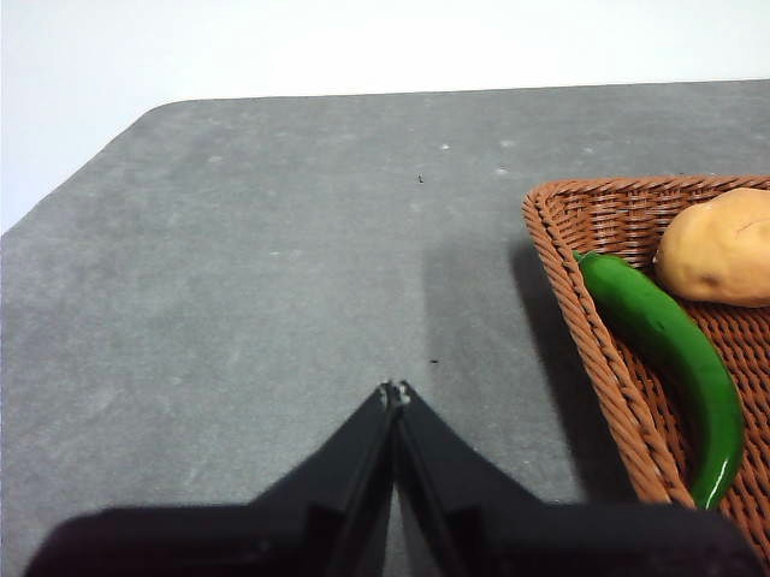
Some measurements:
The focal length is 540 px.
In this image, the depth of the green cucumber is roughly 26.8 cm.
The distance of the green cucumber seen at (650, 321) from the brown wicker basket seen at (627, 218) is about 9.9 cm.
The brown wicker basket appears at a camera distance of 34.3 cm.
